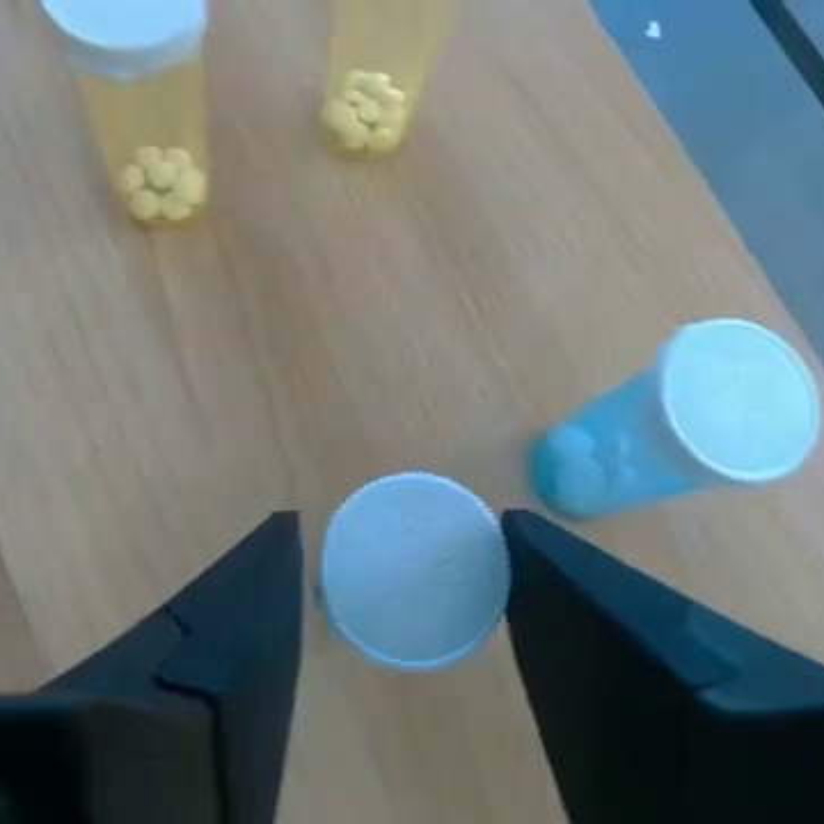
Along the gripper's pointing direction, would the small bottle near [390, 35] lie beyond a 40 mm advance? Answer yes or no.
Yes
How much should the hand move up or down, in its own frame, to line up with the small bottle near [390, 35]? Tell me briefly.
The gripper should go 0.075 m up.
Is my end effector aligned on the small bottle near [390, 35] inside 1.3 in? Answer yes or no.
No
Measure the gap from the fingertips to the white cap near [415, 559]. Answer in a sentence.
The gap between the jaw tips and the white cap near [415, 559] is about 0.007 m.
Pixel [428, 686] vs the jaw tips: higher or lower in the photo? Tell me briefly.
Pixel [428, 686] is lower in the photo.
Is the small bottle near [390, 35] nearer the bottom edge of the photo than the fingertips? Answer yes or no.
No.
